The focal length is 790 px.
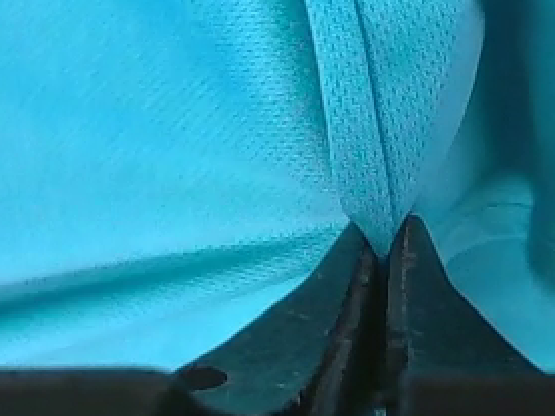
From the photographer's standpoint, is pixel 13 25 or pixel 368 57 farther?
pixel 13 25

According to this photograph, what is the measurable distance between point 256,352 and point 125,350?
0.122m

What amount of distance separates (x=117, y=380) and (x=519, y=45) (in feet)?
0.466

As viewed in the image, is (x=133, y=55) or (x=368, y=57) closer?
(x=368, y=57)

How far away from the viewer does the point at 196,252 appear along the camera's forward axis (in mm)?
182

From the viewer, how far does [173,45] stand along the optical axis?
0.165 meters

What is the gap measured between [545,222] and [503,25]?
47 millimetres

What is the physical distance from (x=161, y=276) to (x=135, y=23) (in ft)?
0.188

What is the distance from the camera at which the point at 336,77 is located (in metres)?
0.141

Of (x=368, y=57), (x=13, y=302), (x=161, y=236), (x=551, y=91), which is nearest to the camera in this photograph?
(x=368, y=57)

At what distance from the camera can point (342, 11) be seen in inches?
5.42

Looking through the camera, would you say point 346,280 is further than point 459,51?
No

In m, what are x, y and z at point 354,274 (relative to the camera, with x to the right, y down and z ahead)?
(0.011, 0.009, 0.111)

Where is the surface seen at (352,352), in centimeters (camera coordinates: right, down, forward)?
(0.8, 1.5, 8.5)

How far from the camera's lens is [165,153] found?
17.6cm

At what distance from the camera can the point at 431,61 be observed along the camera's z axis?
139 millimetres

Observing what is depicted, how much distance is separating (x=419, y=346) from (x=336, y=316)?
0.046ft

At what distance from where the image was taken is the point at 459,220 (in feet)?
0.591

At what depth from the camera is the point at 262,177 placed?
0.170m

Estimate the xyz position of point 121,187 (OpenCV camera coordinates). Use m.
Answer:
(-0.033, -0.005, 0.181)

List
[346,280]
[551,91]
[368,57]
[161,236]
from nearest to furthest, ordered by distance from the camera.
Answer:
[346,280], [368,57], [551,91], [161,236]

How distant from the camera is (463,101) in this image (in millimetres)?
151
